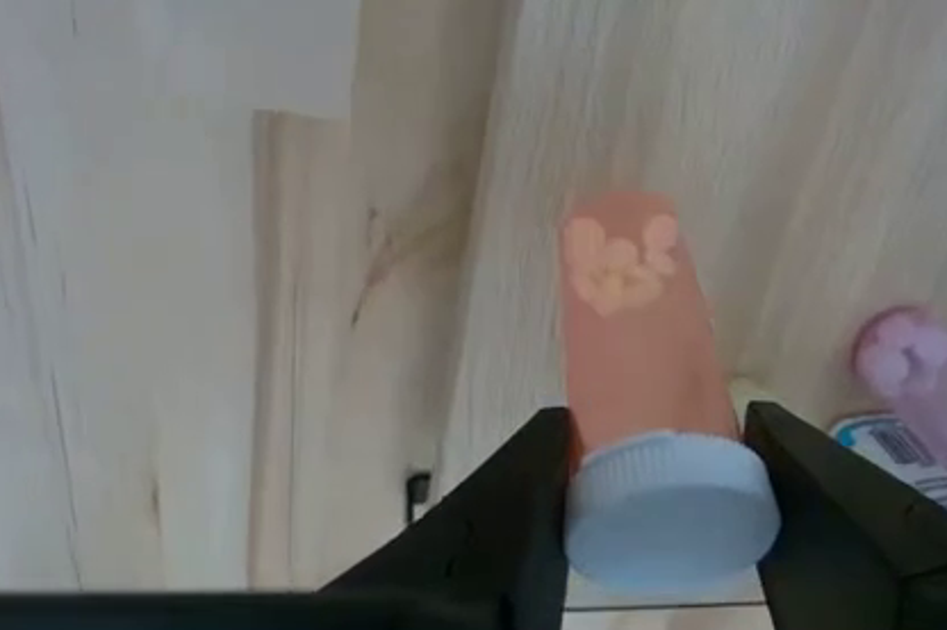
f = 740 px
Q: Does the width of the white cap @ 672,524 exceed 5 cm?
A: Nope
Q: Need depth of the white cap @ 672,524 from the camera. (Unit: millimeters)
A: 86
